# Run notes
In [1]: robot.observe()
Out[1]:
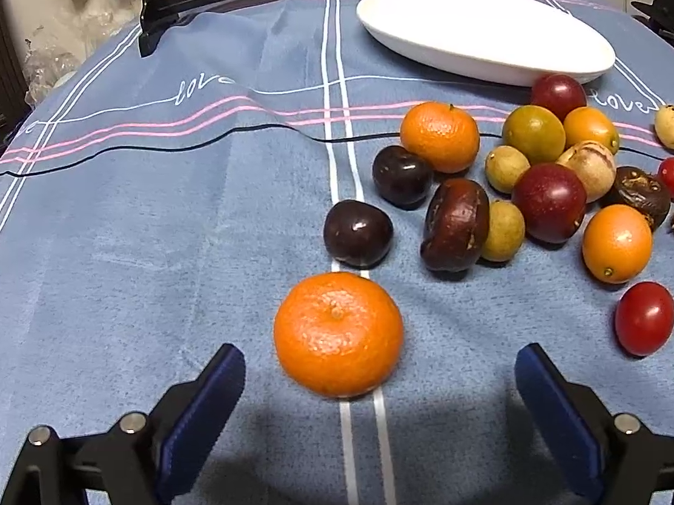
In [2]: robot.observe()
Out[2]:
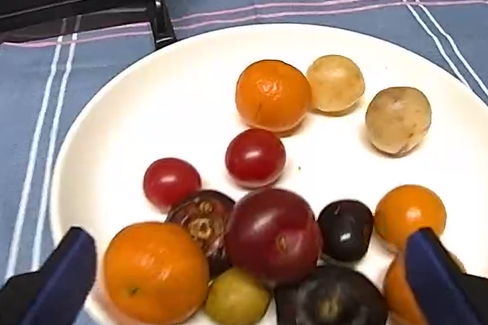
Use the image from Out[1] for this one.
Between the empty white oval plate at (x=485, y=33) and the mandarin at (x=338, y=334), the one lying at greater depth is the empty white oval plate.
